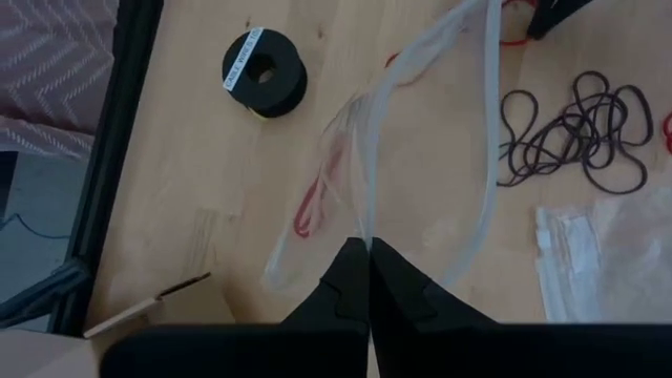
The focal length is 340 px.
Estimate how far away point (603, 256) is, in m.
0.280
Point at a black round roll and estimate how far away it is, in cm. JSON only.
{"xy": [265, 77], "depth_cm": 29.5}
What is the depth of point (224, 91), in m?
0.321
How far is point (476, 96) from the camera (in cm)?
29.9
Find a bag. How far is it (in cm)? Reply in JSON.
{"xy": [400, 185], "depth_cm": 30.6}
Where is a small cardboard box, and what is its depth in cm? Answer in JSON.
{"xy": [38, 355], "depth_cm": 27.5}
